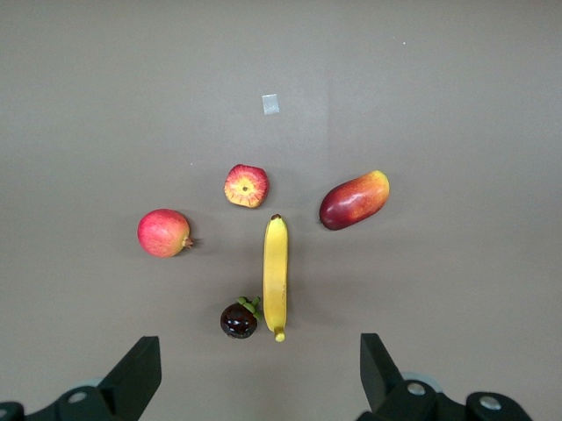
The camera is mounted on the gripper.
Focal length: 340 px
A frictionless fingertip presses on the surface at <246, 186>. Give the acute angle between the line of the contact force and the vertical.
4°.
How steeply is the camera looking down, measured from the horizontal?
82°.
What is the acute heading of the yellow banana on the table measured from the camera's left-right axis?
89°.
